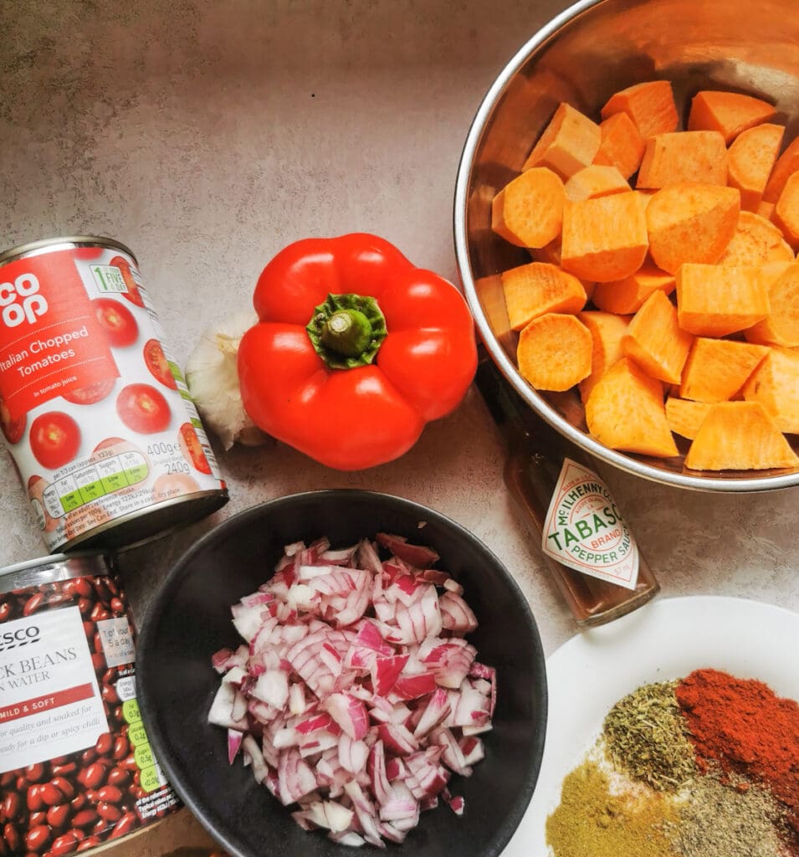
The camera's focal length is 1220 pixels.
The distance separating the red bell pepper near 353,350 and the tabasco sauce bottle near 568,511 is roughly 108 mm.
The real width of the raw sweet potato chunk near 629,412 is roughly 31 mm.
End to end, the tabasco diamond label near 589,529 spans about 53 mm.
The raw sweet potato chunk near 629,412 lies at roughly 459 mm from the camera.
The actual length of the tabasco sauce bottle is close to 116 mm.
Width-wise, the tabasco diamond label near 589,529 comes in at 33 mm.
